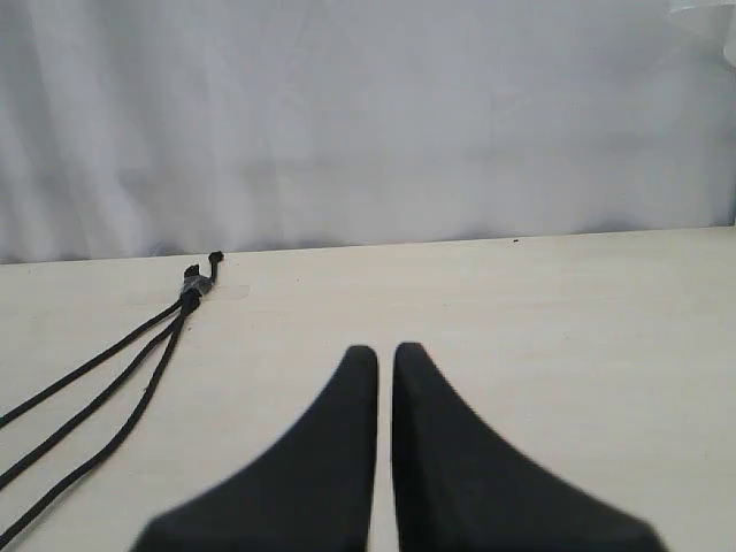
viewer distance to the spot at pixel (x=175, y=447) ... 42.7 centimetres
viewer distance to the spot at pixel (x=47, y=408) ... 48.1 centimetres
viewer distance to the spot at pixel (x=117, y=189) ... 73.6 centimetres
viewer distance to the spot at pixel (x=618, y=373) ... 46.7 centimetres
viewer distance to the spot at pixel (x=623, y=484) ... 36.5 centimetres
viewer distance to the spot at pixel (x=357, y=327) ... 56.0 centimetres
